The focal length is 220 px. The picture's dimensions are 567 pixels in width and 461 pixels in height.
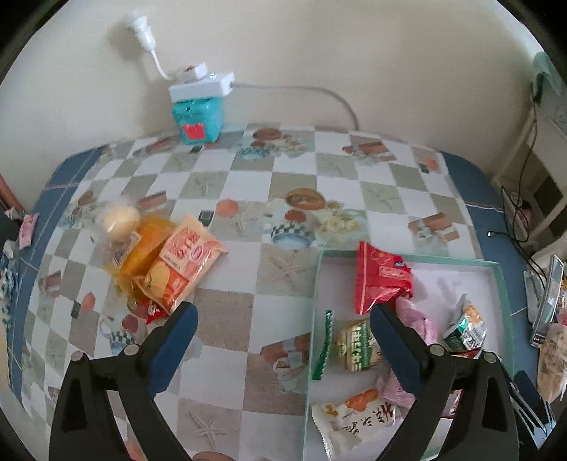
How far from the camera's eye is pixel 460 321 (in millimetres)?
164

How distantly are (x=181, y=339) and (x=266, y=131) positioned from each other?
0.394 metres

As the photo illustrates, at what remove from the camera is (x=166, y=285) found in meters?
0.190

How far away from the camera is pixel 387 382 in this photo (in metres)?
0.145

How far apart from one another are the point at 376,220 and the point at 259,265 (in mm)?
166

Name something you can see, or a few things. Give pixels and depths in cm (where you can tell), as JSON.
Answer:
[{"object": "orange snack packet", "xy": [184, 262], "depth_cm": 20.6}, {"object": "tray", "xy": [503, 294]}, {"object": "checked worktop", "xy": [319, 174], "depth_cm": 32.4}]

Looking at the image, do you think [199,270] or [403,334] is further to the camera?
[199,270]

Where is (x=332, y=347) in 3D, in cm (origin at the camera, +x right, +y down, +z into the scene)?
(4.7, 11.2, 18.5)

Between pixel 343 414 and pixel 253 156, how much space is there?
1.211 feet

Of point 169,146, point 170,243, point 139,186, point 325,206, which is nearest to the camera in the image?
point 170,243

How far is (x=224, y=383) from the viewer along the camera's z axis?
0.546 ft

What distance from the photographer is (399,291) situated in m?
0.181

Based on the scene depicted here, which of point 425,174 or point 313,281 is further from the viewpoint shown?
point 425,174

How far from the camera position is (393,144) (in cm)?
37.7

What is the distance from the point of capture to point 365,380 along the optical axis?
0.165 meters

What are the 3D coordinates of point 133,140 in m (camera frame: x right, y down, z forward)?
(-0.365, -0.228, 0.406)

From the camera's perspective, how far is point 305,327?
0.201 metres

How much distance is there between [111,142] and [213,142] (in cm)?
33.4
